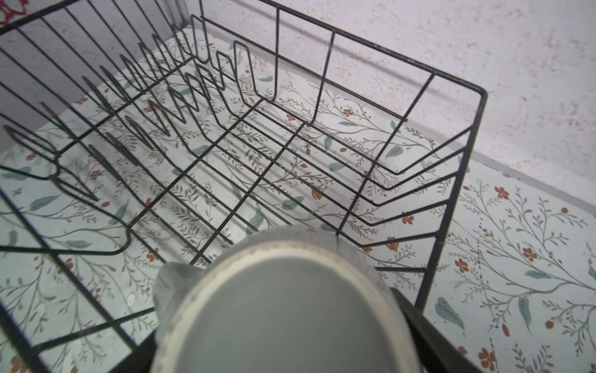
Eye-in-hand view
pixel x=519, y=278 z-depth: 0.239 metres
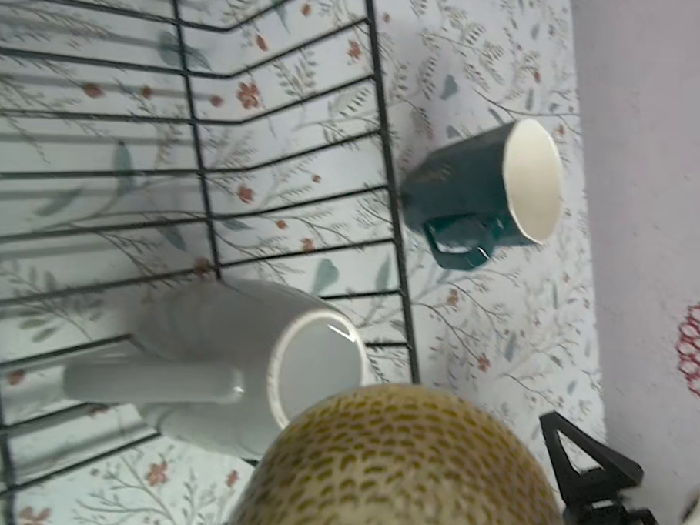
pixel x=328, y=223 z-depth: 0.384 metres
